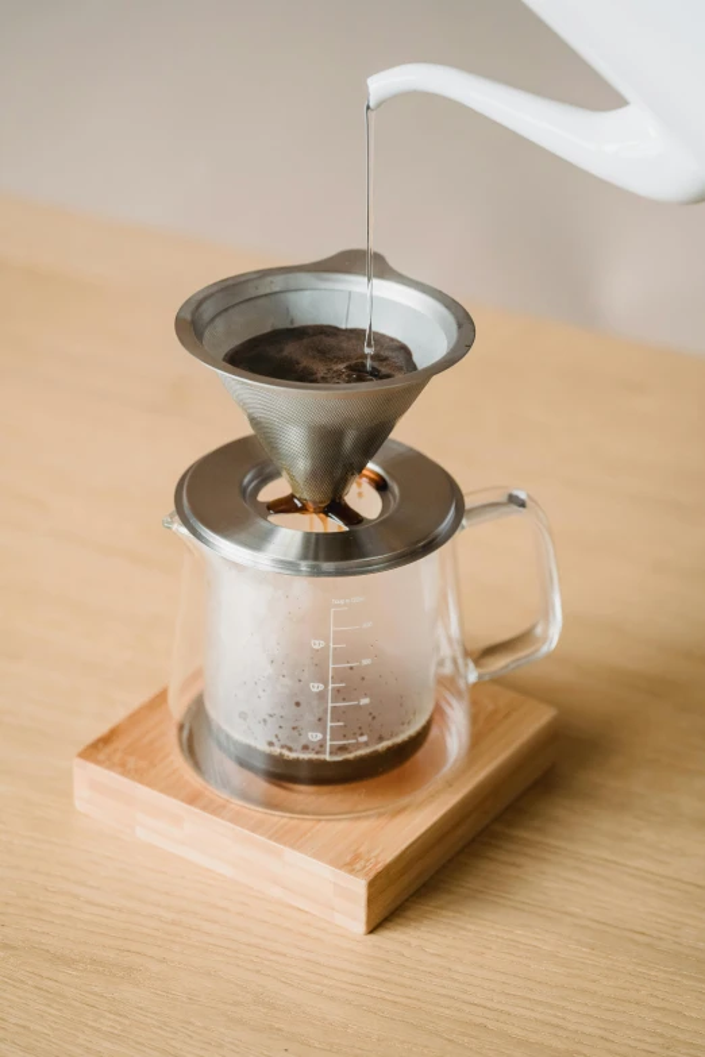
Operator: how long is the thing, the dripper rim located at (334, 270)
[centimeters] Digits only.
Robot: 11.2
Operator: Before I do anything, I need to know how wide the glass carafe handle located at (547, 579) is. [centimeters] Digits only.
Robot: 4.4
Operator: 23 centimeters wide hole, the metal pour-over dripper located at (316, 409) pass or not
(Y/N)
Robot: Y.
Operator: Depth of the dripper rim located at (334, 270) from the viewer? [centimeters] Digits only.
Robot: 87.1
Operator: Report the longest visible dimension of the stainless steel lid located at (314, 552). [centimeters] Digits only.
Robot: 11.0
